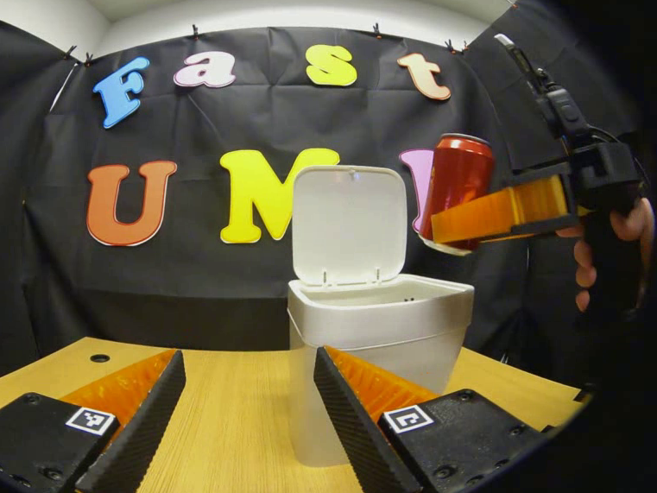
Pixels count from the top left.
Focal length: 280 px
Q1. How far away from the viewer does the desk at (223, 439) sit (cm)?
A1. 31.0 centimetres

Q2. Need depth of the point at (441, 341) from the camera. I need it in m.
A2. 0.265 metres

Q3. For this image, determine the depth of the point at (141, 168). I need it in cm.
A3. 69.3 centimetres

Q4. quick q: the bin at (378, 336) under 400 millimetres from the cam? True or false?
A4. True

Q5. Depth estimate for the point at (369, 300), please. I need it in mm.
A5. 448 millimetres

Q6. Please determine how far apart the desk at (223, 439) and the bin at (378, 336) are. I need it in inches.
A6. 12.8 inches

